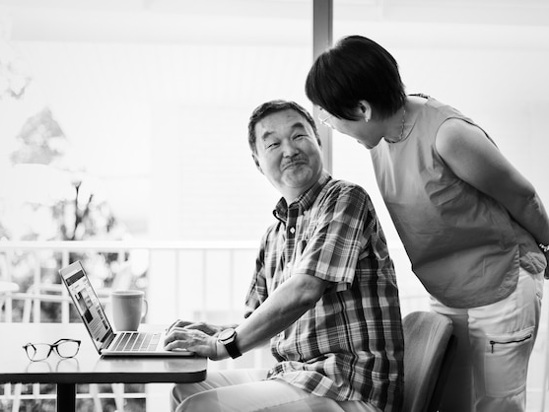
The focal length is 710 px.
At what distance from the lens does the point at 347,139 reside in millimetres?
5109

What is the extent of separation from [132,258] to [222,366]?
2205 mm

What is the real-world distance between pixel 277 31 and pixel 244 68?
4.79 ft

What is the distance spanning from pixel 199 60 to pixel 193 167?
105cm

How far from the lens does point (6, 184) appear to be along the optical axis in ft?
21.7

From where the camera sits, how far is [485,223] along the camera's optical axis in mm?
1717

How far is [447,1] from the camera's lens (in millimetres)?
5012

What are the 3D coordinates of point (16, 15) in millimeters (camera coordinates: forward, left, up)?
(5307, 1934, 1429)

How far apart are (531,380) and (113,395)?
289 cm

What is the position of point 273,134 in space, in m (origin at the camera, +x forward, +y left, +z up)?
(1.84, 0.00, 0.19)

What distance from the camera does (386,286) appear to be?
1.70 meters

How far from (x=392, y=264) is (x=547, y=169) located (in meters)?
3.96

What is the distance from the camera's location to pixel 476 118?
18.8 feet

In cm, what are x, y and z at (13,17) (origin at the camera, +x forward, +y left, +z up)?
(545, 201, 145)

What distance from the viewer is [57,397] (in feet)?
5.28

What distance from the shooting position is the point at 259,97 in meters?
7.20

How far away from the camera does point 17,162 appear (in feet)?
26.8

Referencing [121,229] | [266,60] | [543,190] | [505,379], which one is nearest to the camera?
[505,379]

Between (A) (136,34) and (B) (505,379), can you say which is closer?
(B) (505,379)

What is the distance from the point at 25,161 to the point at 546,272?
732 cm

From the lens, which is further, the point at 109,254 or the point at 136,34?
the point at 109,254

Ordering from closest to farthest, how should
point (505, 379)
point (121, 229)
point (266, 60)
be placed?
point (505, 379) → point (266, 60) → point (121, 229)

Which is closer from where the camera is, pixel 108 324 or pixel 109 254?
pixel 108 324
